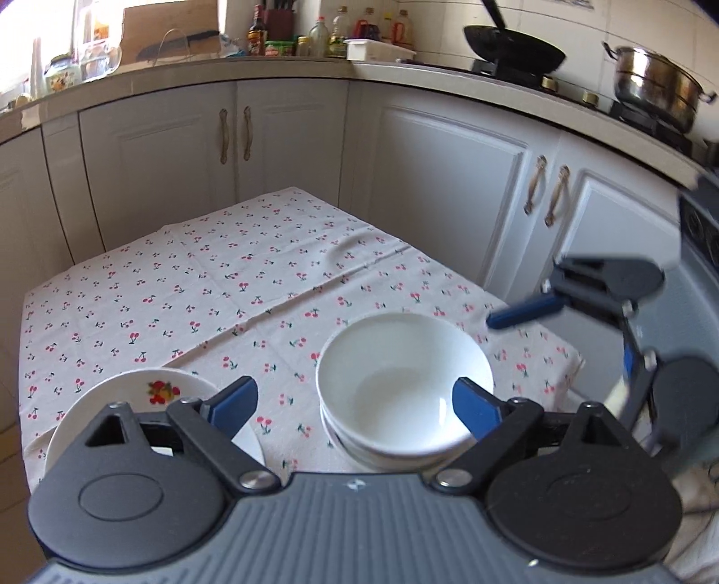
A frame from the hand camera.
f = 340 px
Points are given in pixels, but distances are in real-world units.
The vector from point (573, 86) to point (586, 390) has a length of 96cm.
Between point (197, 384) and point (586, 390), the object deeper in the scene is point (586, 390).
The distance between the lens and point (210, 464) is 7cm.
